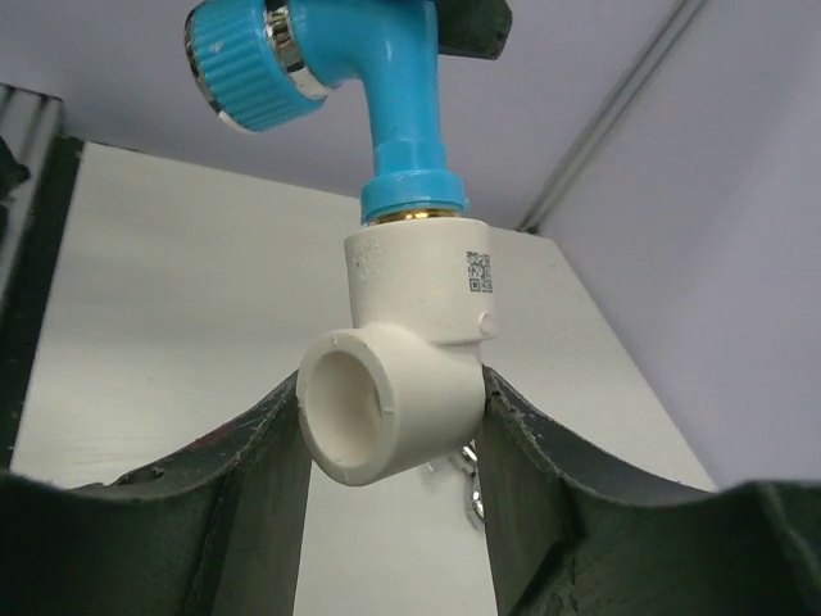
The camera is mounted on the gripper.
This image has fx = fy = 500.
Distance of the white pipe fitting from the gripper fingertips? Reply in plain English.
Distance from the fingertips to the white pipe fitting: 4cm.
